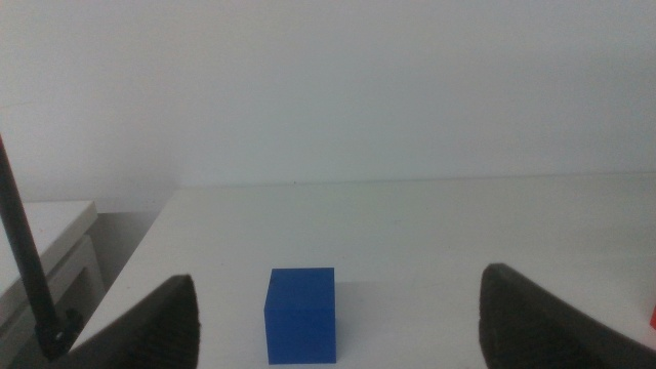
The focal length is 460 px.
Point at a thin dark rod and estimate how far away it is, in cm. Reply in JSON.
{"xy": [26, 256], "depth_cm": 40.8}
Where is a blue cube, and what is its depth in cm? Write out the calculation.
Location: (301, 315)
Opposite edges: (264, 316), (334, 315)
Apparent span = sqrt((334 - 264)^2 + (316 - 315)^2) = 70 px
Actual span: about 4.8 cm
Depth = focal length * actual span / apparent span = 460 * 4.8 / 70 = 31.5 cm
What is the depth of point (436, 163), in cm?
64.2
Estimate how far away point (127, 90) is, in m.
0.589
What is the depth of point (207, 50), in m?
0.572
